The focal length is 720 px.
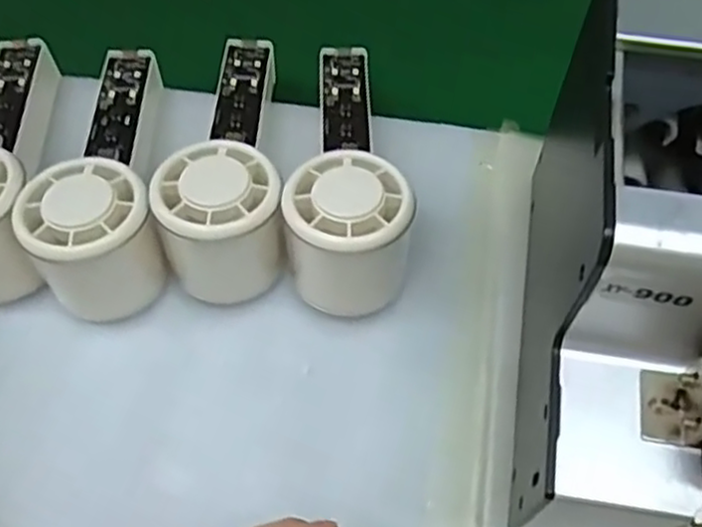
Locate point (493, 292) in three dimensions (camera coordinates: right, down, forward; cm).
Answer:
(6.9, 1.4, 34.6)

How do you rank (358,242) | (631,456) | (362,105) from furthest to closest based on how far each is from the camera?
(362,105), (358,242), (631,456)

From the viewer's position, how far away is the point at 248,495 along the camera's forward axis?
31.7 cm

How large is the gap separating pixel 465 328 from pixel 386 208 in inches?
2.86

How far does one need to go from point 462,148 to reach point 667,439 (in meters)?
0.201

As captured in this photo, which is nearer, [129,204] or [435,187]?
[129,204]

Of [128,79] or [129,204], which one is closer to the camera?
[129,204]

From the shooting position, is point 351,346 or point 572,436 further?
point 351,346

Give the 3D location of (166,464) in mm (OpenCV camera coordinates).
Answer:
(-82, 90, 324)

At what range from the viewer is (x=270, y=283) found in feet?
1.158

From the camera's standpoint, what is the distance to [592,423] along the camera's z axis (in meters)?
0.240

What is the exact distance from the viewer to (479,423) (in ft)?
1.036

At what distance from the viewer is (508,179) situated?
379 mm

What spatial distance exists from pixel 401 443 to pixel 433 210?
0.399ft

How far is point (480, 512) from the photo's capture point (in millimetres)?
299

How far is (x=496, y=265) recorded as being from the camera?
0.354 m

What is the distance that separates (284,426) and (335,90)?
0.573 feet

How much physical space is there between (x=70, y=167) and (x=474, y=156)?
202 millimetres

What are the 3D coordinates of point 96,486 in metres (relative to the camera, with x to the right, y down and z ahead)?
(-0.111, 0.098, 0.320)

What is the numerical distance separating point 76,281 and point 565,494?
0.225m

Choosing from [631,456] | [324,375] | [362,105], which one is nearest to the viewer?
[631,456]

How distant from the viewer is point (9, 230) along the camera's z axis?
31.9cm

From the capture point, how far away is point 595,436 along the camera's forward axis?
0.238 meters
